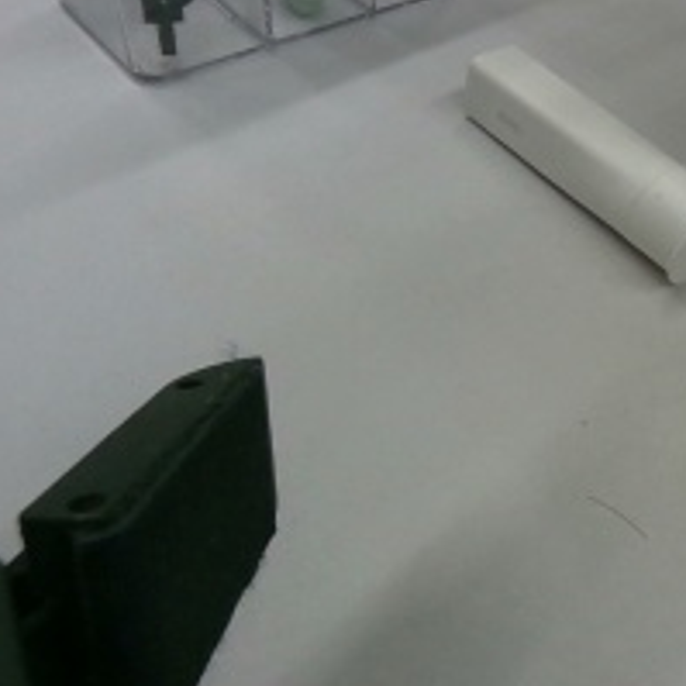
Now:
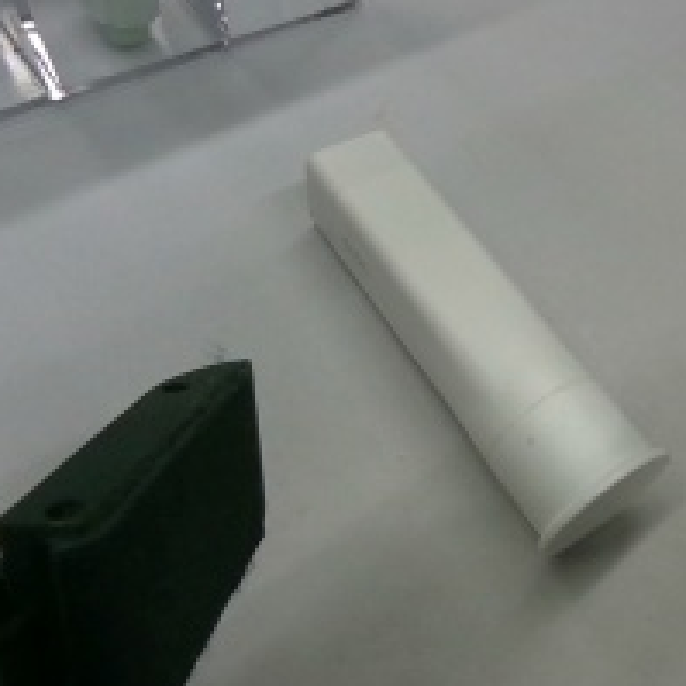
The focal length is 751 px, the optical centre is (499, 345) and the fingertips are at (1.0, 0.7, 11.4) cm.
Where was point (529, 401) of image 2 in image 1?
[650, 178]
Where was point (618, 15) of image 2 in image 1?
out of view
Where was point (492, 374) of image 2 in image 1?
[623, 165]
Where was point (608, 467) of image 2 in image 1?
out of view
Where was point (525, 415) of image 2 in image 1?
[648, 186]
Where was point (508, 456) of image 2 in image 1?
[638, 216]
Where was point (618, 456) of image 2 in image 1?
out of view
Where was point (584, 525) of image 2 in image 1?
out of view
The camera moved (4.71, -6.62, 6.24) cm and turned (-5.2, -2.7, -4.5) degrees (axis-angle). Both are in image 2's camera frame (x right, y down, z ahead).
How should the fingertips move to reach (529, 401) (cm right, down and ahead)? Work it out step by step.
In image 1: (650, 178)
Lens distortion: small
With the camera's turn undone = (650, 178) rotated by (5.2, 2.7, 4.5) degrees = (707, 117)
Shift in y = 117 - 401 = -284 px
Pixels from centre = 117 - 345 = -228 px
Depth = (focal length · move down - pixels from centre · move ahead) / shift = (751 · (-6.62) - (-228) · 6.24) / (-284) = (-4971.62 - (-1422.72)) / (-284) = -3548.9 / (-284) = 12.5 cm
Right of the camera = (x - centre x) · depth / focal length = (529 - 499) · 12.5 / 751 = 0.5 cm
Down from the camera = (y - centre y) · depth / focal length = (401 - 345) · 12.5 / 751 = 0.9 cm
Offset = (right, down, depth) - fingertips = (0.5, 0.9, 12.5) - (1.0, 0.7, 11.4) = (-0.5, 0.2, 1.1) cm
Would the fingertips close on that exact spot? maybe
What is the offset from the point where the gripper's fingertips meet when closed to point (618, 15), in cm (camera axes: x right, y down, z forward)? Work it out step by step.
In image 1: out of view, so can't triangulate
Depth ≈ 22.5 cm
Right of the camera = (x - centre x) · depth / focal length = (618 - 499) · 22.5 / 751 = 3.6 cm
Down from the camera = (y - centre y) · depth / focal length = (15 - 345) · 22.5 / 751 = -9.9 cm
Offset = (right, down, depth) - fingertips = (3.6, -9.9, 22.5) - (1.0, 0.7, 11.4) = (2.6, -10.6, 11.1) cm
Would the fingertips close on that exact spot? no
